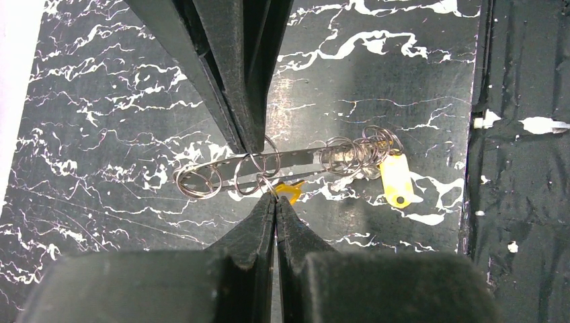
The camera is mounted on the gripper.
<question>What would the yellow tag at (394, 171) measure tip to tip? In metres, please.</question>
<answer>0.044 m</answer>
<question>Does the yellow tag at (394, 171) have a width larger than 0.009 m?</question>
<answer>Yes</answer>
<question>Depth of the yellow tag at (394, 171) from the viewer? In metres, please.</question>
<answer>0.241 m</answer>
